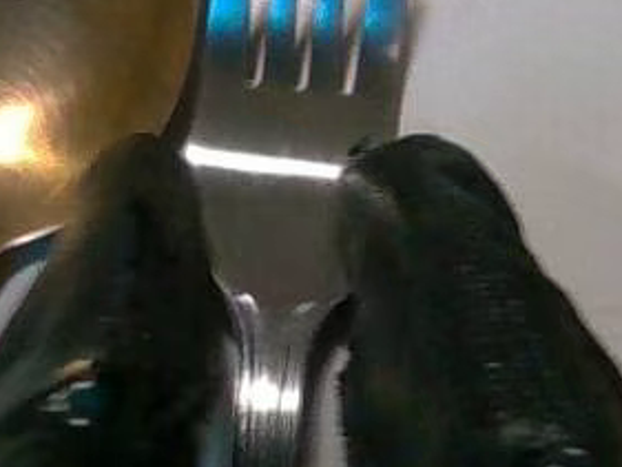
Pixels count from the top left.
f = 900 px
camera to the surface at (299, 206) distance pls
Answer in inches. Approx. 4.1 in
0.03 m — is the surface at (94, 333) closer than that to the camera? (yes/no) No
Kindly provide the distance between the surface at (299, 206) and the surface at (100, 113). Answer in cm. Approx. 2.6 cm
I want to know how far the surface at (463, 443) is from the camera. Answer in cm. Approx. 6.6 cm
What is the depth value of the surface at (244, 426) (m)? Approx. 0.094 m
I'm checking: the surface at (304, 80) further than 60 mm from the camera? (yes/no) Yes
